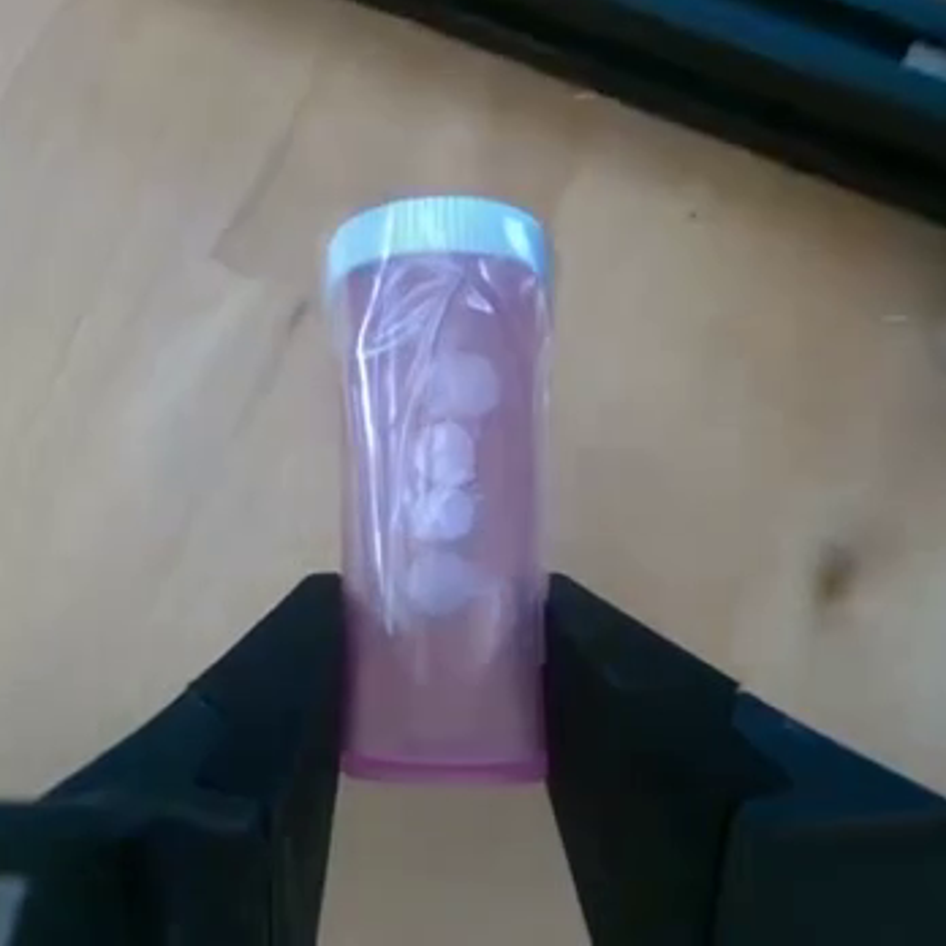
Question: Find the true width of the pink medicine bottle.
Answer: 21 millimeters

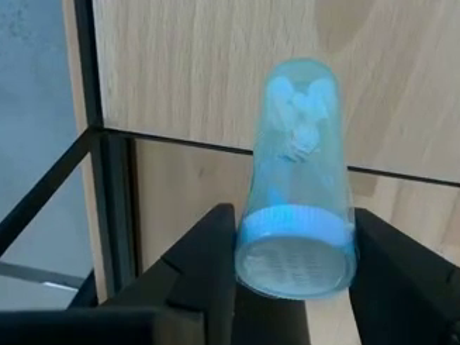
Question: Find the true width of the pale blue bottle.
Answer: 20 millimeters

